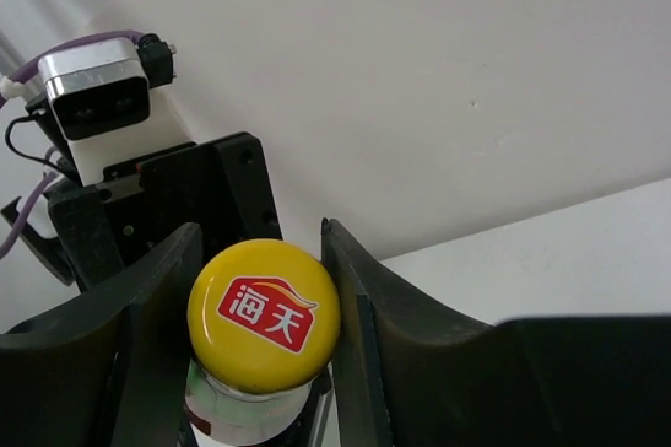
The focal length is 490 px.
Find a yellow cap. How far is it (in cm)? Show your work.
Position in the image: (263, 303)
Endpoints: (263, 240), (263, 393)
Apparent size = 393 - 240 = 153 px
Real size ~ 3.2 cm
Depth = focal length * real size / apparent size = 490 * 3.2 / 153 = 10.2 cm
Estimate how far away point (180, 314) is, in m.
0.105
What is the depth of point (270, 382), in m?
0.098
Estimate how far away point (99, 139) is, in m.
0.241
